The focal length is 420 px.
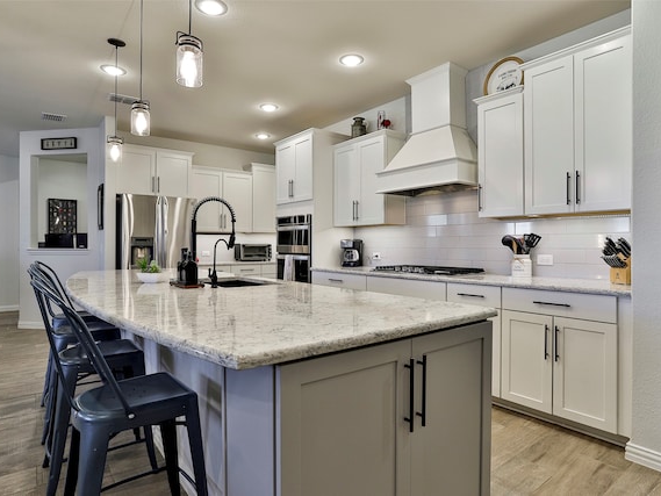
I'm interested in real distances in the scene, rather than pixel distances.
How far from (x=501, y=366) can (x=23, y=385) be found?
368cm

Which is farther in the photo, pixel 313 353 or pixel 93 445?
pixel 93 445

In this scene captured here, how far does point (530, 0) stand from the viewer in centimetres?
266

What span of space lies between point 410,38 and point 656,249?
2.17m

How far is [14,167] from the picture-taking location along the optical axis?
7.39 metres

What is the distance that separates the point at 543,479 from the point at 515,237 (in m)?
1.77

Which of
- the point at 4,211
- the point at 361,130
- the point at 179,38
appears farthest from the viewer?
the point at 4,211

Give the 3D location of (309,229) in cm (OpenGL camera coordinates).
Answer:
(-23, 20, -463)

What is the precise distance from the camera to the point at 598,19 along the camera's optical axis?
287 cm

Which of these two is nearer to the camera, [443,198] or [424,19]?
[424,19]

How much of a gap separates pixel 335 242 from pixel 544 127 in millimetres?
2529

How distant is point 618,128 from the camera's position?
252 cm

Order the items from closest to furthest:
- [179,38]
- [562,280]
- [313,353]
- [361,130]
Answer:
[313,353], [179,38], [562,280], [361,130]

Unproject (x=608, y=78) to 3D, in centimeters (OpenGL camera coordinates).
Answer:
(171, 104, -256)

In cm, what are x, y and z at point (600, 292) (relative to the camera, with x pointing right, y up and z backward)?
(150, -24, -231)

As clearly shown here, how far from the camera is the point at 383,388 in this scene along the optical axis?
4.11 feet

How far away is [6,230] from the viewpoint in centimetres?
728

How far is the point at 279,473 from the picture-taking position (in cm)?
104

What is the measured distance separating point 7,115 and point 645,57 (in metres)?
6.29

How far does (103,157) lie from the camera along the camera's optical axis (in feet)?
17.6

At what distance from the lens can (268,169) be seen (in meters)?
6.59

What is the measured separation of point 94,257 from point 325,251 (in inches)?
131
